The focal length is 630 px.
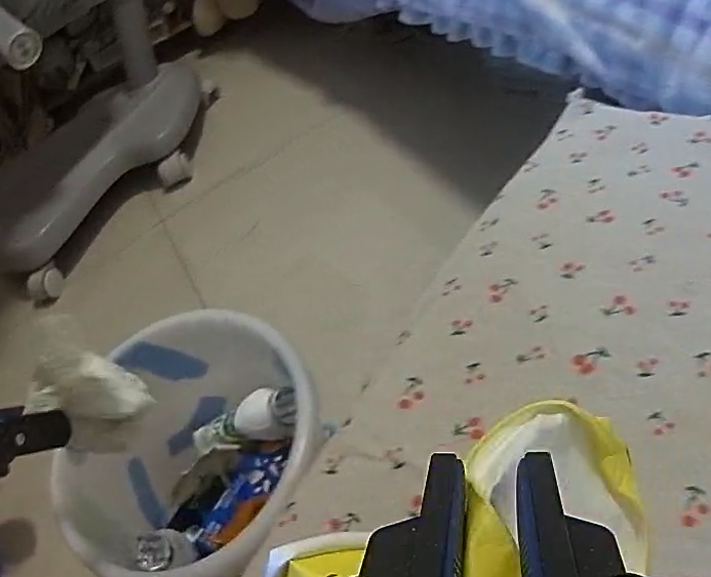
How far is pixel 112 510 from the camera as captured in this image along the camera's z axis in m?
0.400

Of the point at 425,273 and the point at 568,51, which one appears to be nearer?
the point at 568,51

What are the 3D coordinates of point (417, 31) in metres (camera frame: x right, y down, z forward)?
(0.112, -0.548, 1.269)

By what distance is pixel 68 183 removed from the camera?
1089mm

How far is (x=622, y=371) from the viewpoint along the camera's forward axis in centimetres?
27.5

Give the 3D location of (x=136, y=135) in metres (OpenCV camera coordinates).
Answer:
(-0.426, -0.287, 1.138)

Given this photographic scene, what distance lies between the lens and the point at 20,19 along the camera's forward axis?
2.739ft

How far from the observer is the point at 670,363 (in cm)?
26.9

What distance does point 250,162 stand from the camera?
1123mm

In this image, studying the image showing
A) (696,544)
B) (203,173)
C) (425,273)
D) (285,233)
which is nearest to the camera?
(696,544)

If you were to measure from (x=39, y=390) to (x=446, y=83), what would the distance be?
3.177ft

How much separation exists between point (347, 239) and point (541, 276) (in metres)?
0.572

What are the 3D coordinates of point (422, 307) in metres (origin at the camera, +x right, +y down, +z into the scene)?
(0.038, 0.011, 0.359)

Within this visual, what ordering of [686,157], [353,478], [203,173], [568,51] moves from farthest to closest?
[203,173] > [568,51] > [686,157] > [353,478]

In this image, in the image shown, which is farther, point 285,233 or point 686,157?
point 285,233

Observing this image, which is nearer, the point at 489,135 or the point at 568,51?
the point at 568,51

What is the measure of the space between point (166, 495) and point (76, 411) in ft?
0.602

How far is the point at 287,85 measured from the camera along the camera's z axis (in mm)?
1295

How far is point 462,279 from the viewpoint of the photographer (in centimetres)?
36.0

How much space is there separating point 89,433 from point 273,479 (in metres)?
0.129

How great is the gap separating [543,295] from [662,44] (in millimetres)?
286

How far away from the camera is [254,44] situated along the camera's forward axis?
1517 millimetres

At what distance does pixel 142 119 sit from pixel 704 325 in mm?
1122
